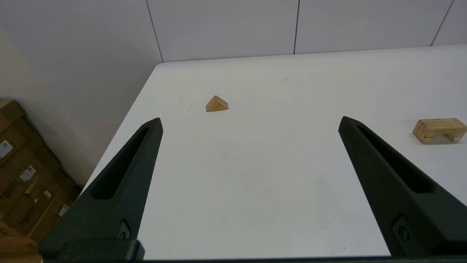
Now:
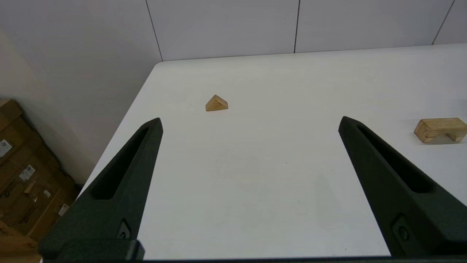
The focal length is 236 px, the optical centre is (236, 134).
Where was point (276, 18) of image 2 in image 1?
[276, 19]
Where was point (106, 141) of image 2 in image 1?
[106, 141]
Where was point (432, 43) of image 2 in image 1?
[431, 44]
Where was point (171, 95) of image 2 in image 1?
[171, 96]
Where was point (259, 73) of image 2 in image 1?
[259, 74]
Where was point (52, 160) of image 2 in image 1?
[52, 160]
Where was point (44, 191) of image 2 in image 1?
[45, 192]
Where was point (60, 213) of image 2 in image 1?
[60, 214]
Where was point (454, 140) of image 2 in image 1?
[452, 140]
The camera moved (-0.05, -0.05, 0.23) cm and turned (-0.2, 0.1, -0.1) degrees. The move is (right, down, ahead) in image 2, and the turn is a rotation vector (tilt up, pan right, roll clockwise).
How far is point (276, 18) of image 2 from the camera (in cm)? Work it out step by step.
Same point in image 1: (276, 19)
Lens distortion: small
With the camera's turn undone = (276, 19) rotated by (0.2, -0.1, 0.1) degrees = (276, 18)
Shift in x = 276 - 276 = 0 px, too small to triangulate
Estimated depth ≈ 63.7 cm
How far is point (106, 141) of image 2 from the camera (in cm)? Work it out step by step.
Same point in image 1: (106, 141)
Lens distortion: small
With the camera's turn undone = (106, 141) rotated by (0.2, -0.1, 0.1) degrees = (105, 140)
Shift in x = 105 - 106 = -1 px, too small to triangulate
Estimated depth ≈ 94.4 cm
